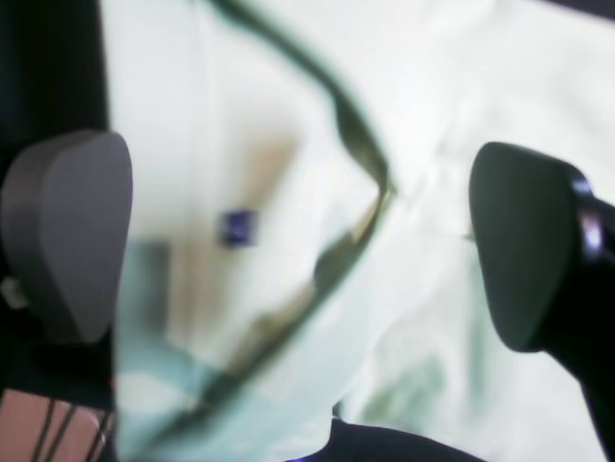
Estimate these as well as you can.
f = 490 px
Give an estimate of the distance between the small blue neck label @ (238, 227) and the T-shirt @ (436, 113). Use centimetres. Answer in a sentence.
It's about 10.2 centimeters.
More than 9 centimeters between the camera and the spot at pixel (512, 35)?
Yes
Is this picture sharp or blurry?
Quite blurry
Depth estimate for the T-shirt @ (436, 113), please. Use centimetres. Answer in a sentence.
It's roughly 21.8 centimeters from the lens.
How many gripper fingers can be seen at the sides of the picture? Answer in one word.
Two
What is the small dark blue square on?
It is on the pale fabric.
